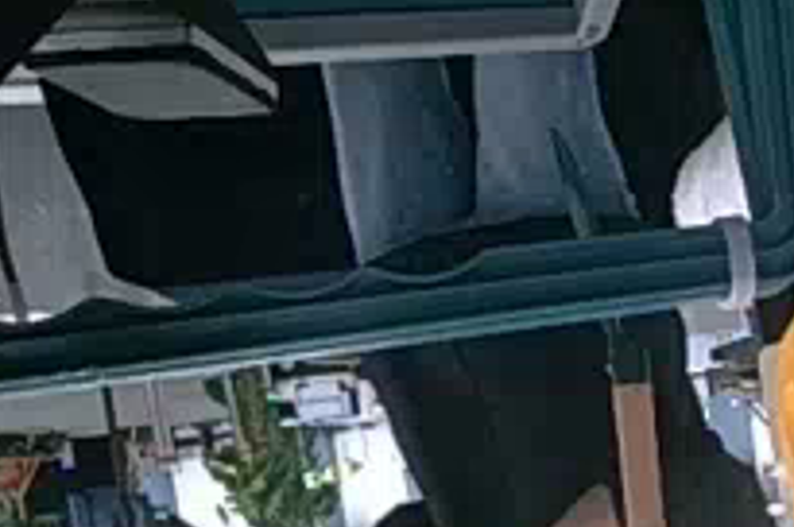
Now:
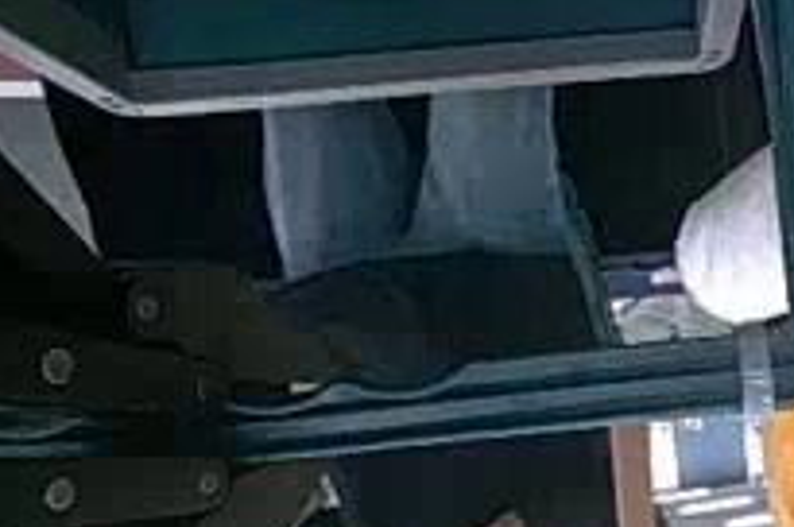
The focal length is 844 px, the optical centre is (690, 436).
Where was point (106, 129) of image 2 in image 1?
[114, 132]
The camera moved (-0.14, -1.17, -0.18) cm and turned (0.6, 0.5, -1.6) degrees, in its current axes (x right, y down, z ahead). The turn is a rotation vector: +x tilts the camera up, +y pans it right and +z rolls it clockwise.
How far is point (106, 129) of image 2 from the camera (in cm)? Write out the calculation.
Match in image 1: (114, 132)
Lens distortion: too large to triangulate
Depth by eye ≈ 119.6 cm
